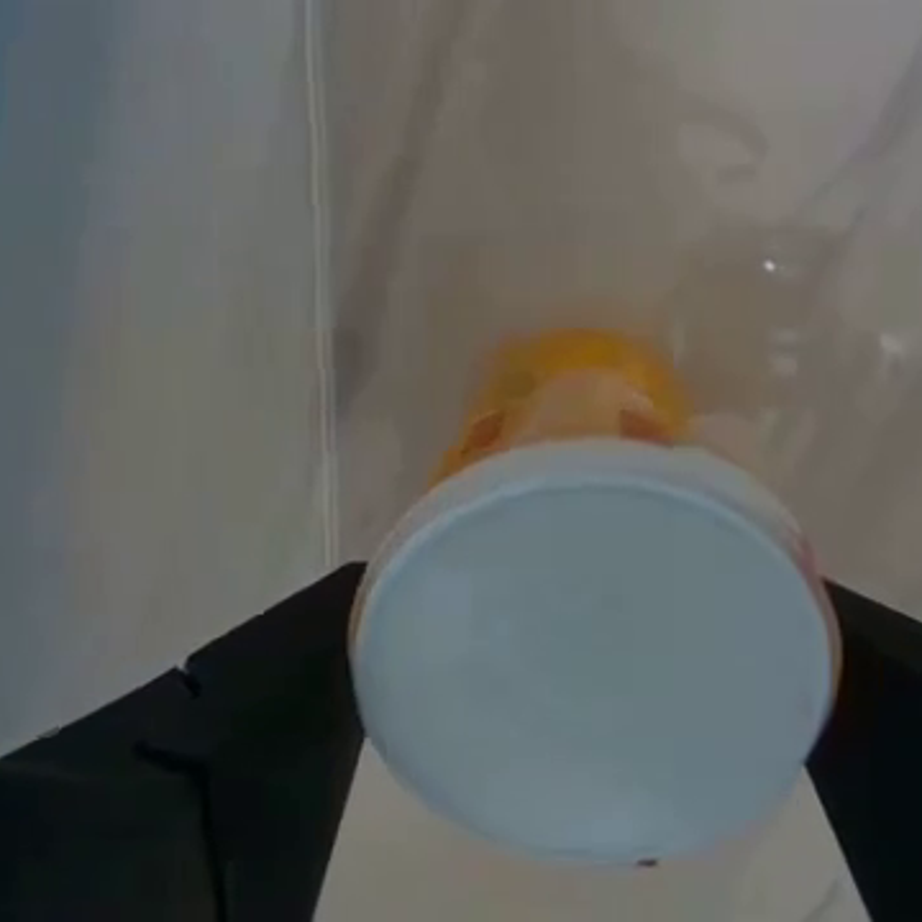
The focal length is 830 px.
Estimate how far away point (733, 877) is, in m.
0.184
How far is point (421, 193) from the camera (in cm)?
12.8
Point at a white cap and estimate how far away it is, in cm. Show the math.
Pixel: (592, 644)
Edge pixels: (352, 651), (836, 651)
Size in the image = 836 - 352 = 484 px
Real size ≈ 4.5 cm
Distance = focal length · real size / size in the image = 830 · 4.5 / 484 = 7.7 cm
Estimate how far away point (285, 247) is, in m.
0.132
